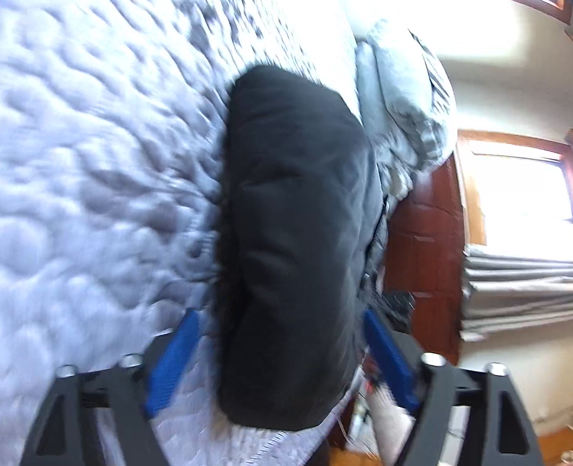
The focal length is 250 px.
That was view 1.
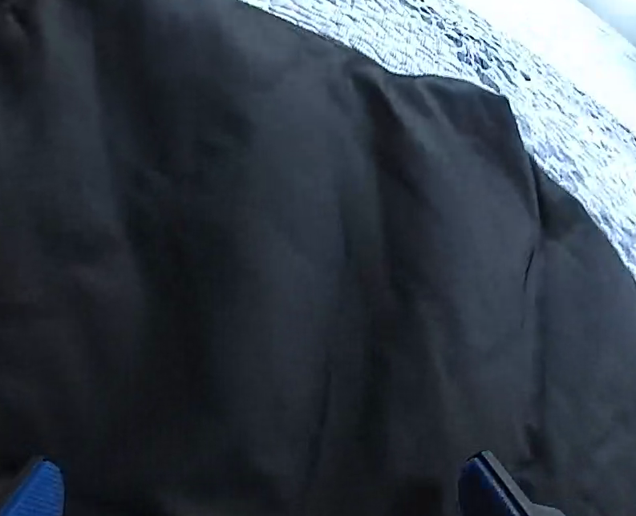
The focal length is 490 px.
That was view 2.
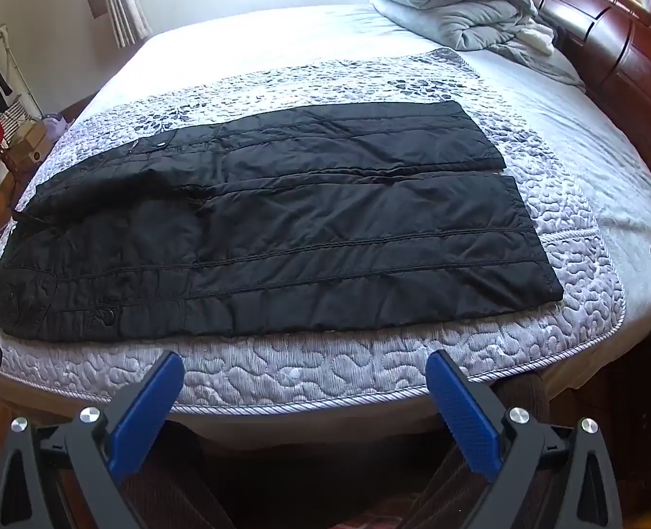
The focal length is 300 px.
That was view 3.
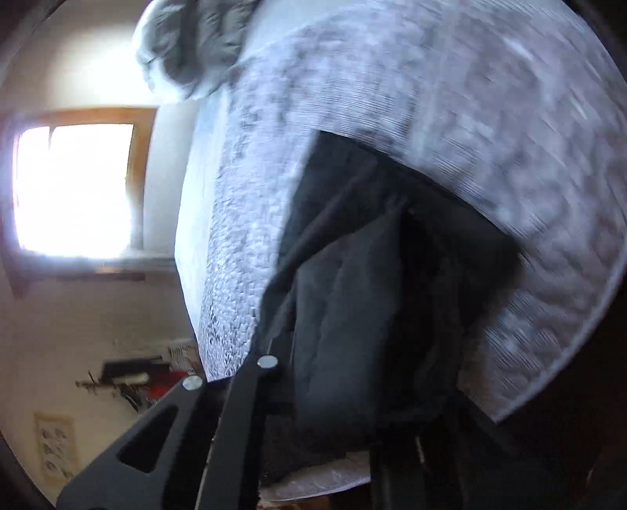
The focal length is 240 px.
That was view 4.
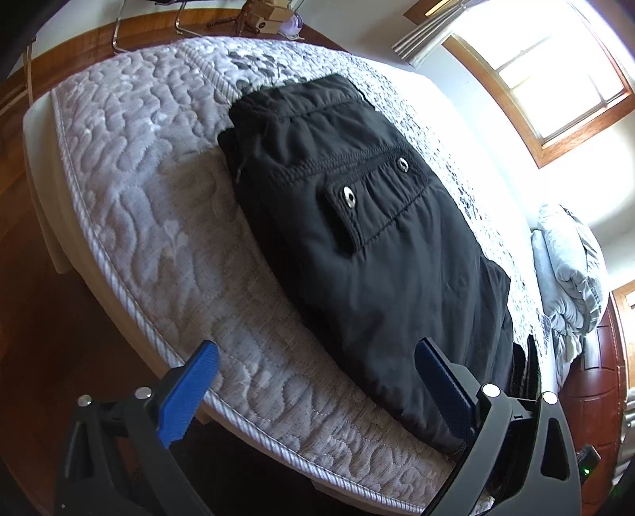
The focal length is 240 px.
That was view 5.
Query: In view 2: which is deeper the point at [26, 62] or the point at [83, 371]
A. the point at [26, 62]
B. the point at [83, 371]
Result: A
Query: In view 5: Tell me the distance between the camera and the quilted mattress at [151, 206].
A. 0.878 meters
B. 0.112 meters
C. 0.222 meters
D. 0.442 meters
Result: B
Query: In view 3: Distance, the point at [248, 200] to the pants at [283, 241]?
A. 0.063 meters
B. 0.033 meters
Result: A
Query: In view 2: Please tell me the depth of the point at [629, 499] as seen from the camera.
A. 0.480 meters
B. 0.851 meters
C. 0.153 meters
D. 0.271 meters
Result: C
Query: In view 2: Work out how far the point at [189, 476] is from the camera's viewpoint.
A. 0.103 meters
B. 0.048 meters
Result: A
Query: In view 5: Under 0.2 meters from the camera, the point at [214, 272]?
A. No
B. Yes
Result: B
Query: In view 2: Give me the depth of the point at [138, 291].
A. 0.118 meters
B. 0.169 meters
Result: A
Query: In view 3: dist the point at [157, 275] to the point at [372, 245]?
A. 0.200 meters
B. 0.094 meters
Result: A
